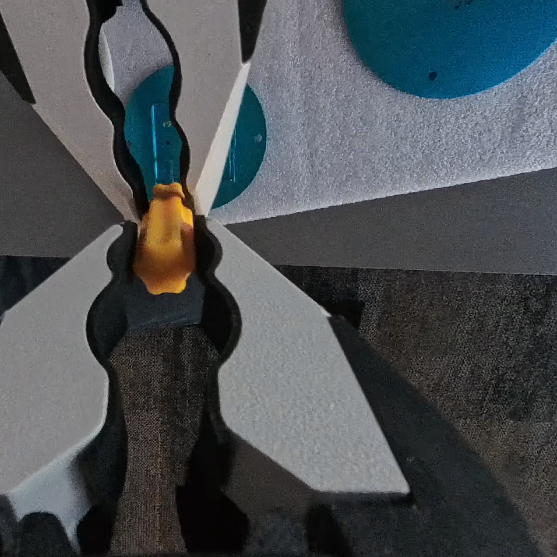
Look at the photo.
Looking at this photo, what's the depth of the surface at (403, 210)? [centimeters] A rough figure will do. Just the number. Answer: 30
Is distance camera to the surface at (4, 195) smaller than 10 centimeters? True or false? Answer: false
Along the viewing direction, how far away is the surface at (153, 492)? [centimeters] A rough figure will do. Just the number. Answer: 129
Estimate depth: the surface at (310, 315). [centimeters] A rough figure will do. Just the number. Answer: 10
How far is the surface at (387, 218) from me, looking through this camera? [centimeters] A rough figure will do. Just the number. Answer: 30
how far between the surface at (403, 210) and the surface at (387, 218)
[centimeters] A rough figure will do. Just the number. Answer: 1
